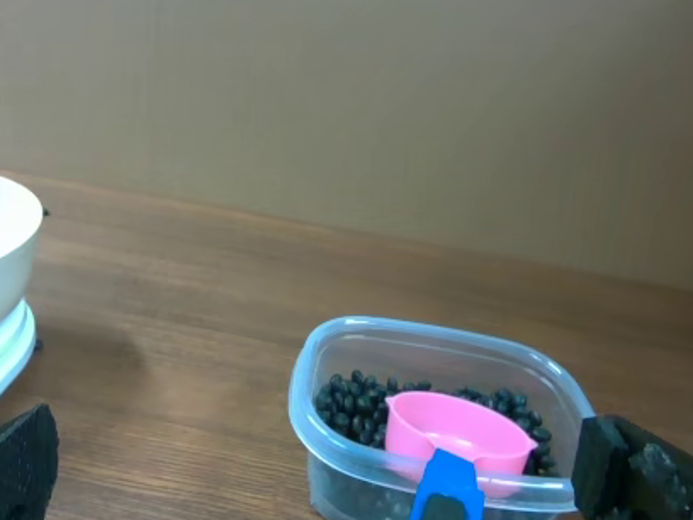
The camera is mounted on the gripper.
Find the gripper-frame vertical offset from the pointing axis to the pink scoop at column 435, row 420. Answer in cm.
15.0 centimeters down
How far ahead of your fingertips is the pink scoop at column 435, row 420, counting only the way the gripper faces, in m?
approx. 0.168 meters
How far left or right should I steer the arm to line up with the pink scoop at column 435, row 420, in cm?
6.1 centimeters to the right
